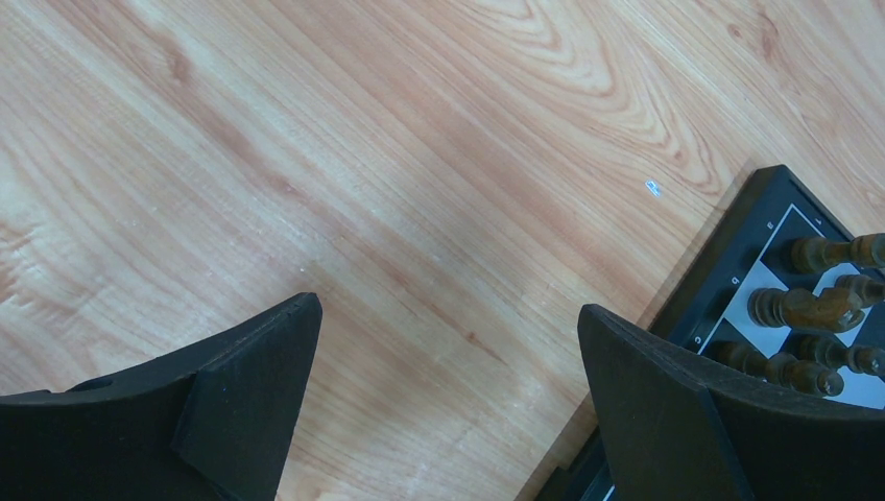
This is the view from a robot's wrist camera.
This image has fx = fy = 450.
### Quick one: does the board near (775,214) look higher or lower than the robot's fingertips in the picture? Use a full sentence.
In the picture, the board near (775,214) appears higher than the robot's fingertips.

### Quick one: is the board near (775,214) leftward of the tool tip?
nope

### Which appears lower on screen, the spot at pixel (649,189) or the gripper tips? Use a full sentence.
The gripper tips are lower in the image.

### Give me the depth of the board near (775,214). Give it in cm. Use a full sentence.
The board near (775,214) appears at a camera distance of 19.8 cm.

